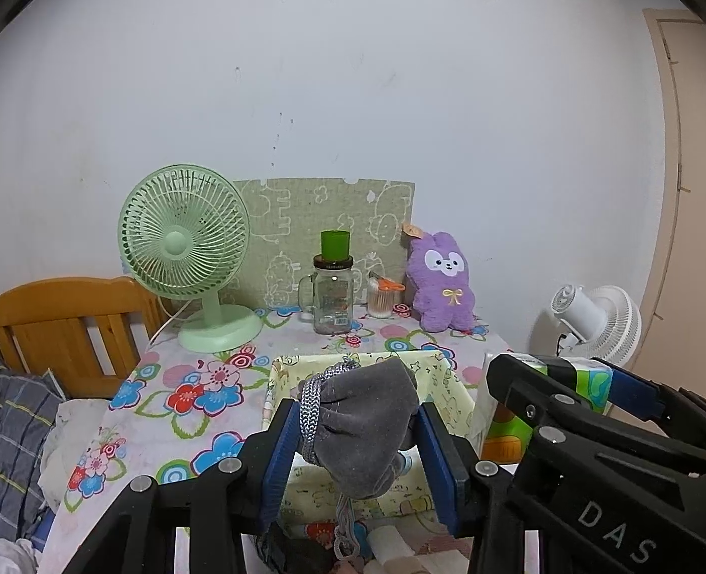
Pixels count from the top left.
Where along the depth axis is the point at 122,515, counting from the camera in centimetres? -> The depth is 4.2 cm.
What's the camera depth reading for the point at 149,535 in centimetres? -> I'd estimate 4.0 cm.
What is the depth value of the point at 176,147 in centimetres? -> About 53.4 cm.
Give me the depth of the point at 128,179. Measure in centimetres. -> Depth: 52.9 cm.
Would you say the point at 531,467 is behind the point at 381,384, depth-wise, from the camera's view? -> no
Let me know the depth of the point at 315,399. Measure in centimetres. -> I'd say 11.9 cm.
